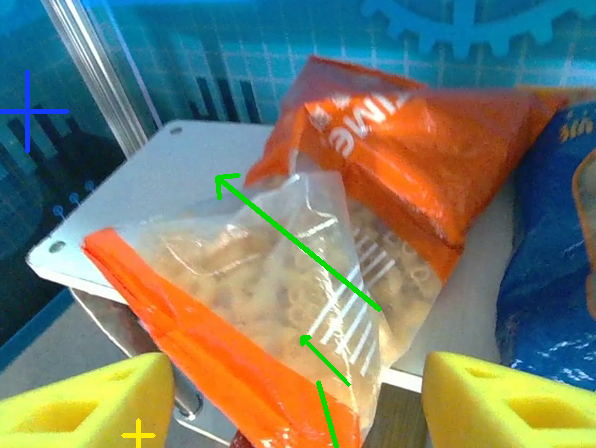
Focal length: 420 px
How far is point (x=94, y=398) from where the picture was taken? 2.7 in, roughly.
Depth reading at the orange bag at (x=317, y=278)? 7.2 in or so.
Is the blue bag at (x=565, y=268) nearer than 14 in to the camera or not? Yes.
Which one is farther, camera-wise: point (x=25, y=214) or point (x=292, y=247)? Point (x=25, y=214), by depth.
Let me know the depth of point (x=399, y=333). Approximately 7.6 in.
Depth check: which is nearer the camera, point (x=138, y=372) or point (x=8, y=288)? point (x=138, y=372)
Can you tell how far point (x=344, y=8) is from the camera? Roughly 17.6 in.
